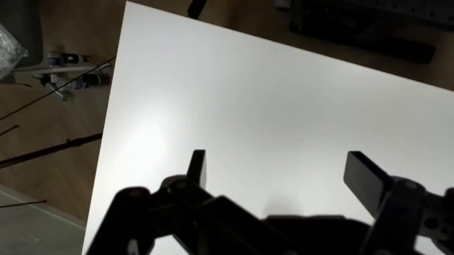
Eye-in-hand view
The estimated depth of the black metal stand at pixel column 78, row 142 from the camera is 34.7 in.
